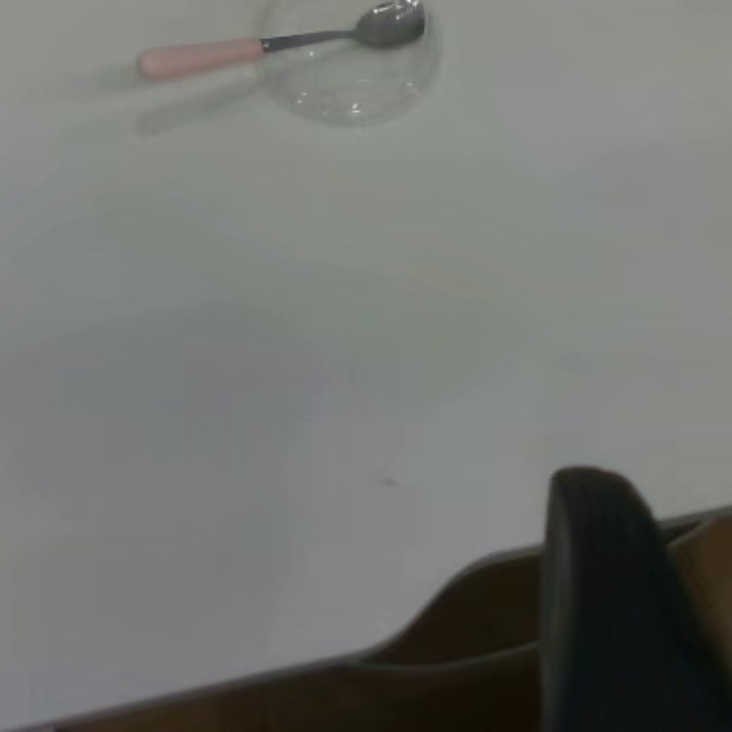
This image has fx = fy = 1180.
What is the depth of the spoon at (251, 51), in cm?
55.5
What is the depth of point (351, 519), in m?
0.468
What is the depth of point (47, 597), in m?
0.453
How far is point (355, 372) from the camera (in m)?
0.494
